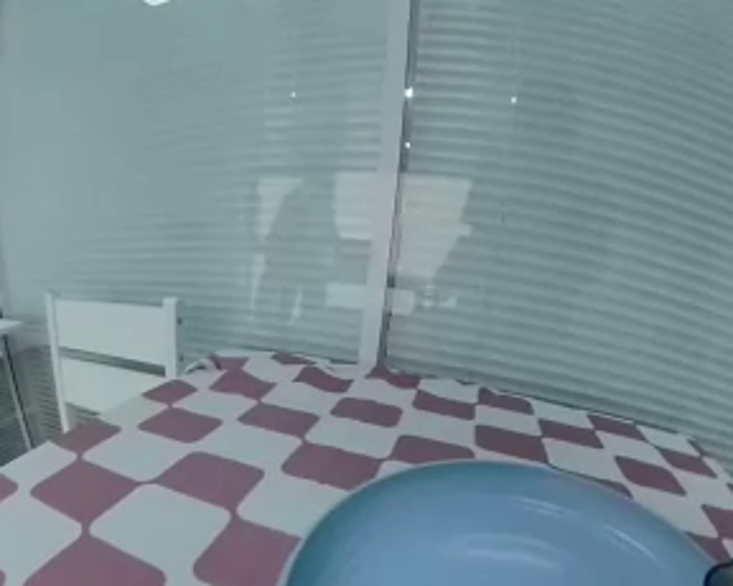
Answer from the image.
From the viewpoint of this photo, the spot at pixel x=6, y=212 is 785 millimetres away.
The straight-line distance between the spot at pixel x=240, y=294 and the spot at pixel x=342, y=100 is 356 millimetres.
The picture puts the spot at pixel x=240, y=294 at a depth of 678 millimetres.
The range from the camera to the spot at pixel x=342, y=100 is 605 millimetres.
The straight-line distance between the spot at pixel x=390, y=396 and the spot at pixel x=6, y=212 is 1052 millimetres.
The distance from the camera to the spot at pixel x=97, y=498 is 221 millimetres.
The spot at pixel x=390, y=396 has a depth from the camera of 504 millimetres.
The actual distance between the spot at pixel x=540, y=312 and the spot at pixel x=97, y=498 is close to 604 millimetres.
